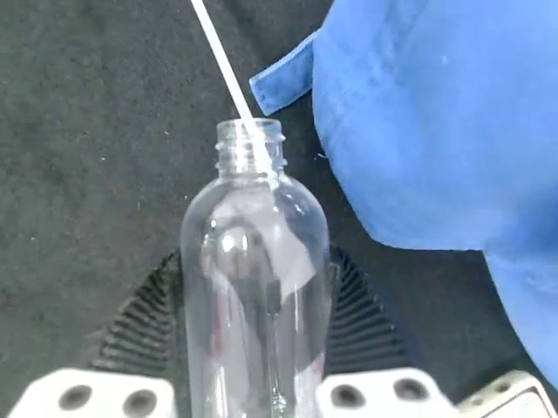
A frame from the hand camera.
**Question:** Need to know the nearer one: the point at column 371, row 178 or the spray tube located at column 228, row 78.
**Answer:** The point at column 371, row 178 is closer to the camera.

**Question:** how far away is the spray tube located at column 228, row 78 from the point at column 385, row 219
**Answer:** That's roughly 7.6 centimeters.

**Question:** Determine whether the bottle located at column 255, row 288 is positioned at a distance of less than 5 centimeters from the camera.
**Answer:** no

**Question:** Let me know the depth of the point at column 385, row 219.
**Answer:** Looks like 11.7 centimeters.

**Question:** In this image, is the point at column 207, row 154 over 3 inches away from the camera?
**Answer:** yes

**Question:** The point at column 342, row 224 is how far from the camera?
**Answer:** Estimated at 14.8 centimeters.

